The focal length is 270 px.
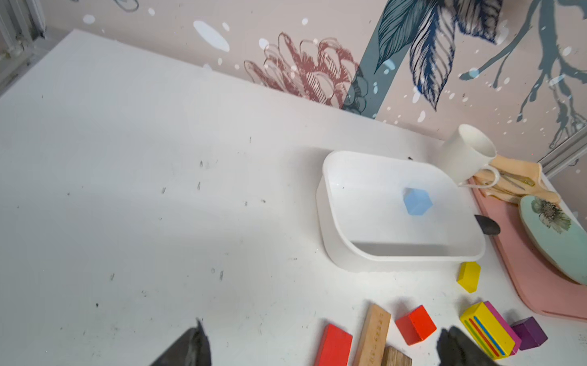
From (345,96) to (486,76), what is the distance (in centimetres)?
31.5

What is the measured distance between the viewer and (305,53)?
1.713 ft

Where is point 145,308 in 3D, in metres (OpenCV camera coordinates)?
(-0.137, 0.111, 0.268)

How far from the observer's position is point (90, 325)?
25.1cm

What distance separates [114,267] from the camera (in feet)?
0.928

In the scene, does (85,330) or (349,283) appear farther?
(349,283)

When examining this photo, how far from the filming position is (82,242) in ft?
0.948

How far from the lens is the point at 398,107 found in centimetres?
60.7

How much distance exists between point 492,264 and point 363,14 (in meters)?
0.470

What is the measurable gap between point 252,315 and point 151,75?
0.386 meters

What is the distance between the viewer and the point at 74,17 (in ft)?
1.564

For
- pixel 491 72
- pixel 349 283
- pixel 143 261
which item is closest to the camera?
pixel 143 261

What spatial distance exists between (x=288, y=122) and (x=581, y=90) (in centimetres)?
69.9

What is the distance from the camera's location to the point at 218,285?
297 mm

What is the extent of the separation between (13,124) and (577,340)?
2.729 feet

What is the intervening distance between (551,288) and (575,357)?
0.106 m

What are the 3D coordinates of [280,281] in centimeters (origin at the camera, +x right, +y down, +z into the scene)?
(-1.4, 10.8, 31.7)

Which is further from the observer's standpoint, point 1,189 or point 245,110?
point 245,110

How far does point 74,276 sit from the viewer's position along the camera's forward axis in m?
0.269

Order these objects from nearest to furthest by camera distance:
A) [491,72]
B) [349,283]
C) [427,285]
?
[349,283] < [427,285] < [491,72]

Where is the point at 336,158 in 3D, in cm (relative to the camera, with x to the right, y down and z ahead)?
(6.6, -3.4, 39.5)

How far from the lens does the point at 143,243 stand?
30.4 centimetres

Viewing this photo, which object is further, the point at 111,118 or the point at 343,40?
the point at 343,40
